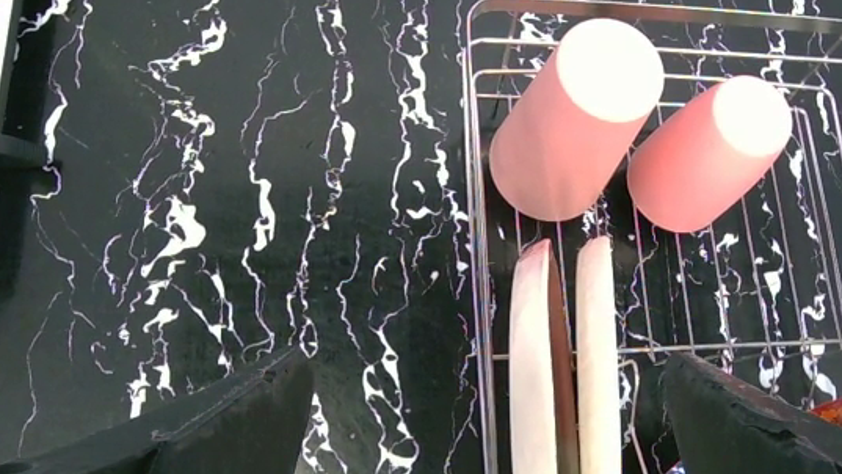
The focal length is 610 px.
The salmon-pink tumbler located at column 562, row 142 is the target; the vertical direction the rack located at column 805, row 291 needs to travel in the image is up.
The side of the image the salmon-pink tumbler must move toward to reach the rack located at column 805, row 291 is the right.
